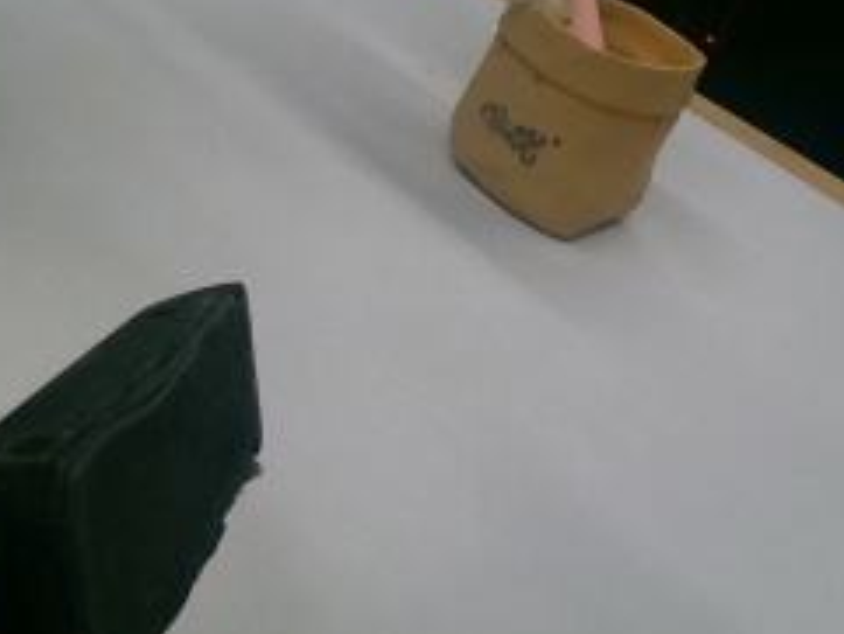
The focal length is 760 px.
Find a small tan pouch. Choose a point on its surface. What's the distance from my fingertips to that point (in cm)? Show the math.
Where the fingertips would meet: pixel (584, 310), depth ≈ 11.2 cm
Small tan pouch: pixel (569, 106), depth ≈ 27.2 cm
Forward = object depth − fingertip depth = 27.2 − 11.2 = 16.0 cm
Right of the fingertips ≈ 0.7 cm
Down from the fingertips ≈ -6.3 cm
Straight-line distance = √(forward² + right² + down²) = √(16.0² + 0.7² + (-6.3)²) = 17.2 cm
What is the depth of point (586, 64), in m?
0.262
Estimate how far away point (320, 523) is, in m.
0.171
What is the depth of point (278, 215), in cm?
25.7
